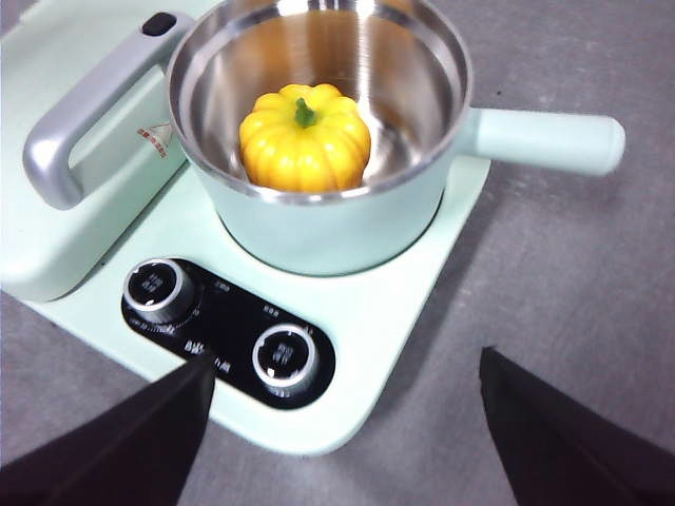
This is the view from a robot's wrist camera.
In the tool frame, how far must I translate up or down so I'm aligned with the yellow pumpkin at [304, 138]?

3.5 cm up

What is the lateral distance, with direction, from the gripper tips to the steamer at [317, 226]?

1.4 cm left

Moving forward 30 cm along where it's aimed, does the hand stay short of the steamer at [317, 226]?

No

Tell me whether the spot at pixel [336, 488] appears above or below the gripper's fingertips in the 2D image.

Below

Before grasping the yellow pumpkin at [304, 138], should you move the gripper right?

No

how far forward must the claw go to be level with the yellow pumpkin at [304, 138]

Roughly 16.9 cm

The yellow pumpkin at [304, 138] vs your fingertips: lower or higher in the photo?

Higher

